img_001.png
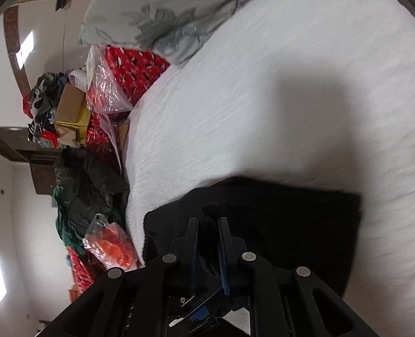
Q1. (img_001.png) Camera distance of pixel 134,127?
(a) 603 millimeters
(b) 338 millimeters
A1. a

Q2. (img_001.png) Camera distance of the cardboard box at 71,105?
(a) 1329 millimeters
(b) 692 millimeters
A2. b

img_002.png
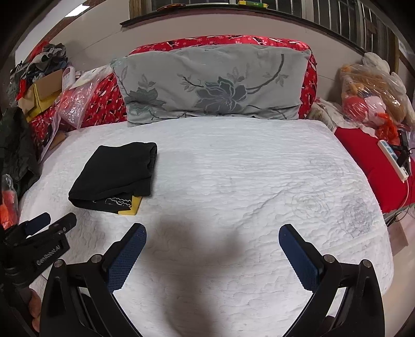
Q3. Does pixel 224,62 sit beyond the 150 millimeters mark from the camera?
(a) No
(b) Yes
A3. b

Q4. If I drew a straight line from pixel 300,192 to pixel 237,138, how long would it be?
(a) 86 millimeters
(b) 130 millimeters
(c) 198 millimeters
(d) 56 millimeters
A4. c

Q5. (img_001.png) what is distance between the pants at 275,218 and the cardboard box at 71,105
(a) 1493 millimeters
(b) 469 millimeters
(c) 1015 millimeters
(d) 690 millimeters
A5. c

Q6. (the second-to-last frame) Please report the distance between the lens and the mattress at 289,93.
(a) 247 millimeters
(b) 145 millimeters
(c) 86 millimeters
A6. b

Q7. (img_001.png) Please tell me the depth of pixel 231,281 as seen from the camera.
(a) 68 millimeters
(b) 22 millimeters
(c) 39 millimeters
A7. a

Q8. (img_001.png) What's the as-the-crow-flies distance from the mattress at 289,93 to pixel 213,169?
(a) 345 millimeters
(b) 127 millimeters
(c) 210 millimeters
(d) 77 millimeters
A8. b

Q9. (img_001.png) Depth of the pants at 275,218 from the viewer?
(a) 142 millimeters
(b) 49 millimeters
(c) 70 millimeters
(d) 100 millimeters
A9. a

